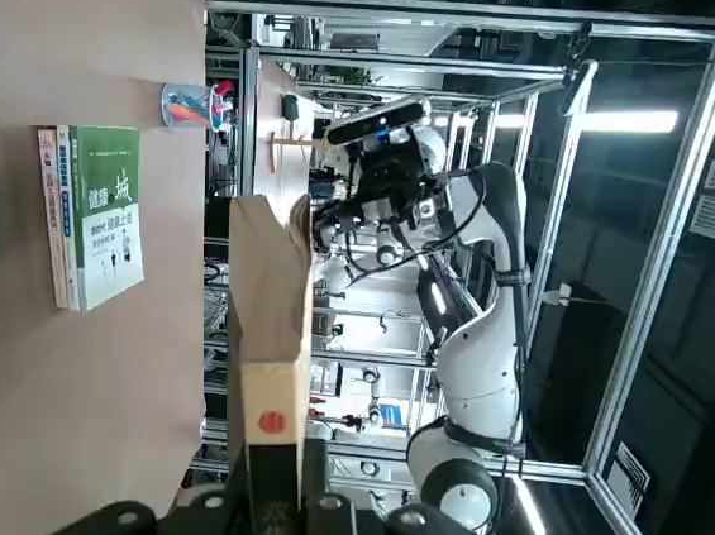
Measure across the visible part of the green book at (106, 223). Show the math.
True span ≈ 23.3 cm
Edge pixels: (104, 128), (109, 298)
Span in pixels = √((109 - 104)² + (298 - 128)²) = 170 px
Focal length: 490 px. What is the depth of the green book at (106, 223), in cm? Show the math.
Depth = focal length × true span / span in pixels = 490 × 23.3 / 170 = 67.2 cm
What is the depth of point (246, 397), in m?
0.10
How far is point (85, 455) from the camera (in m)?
0.77
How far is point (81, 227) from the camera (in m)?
0.62
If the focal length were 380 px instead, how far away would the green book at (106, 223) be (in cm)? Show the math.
Depth = focal length × true span / span in pixels = 380 × 23.3 / 170 = 52.1 cm
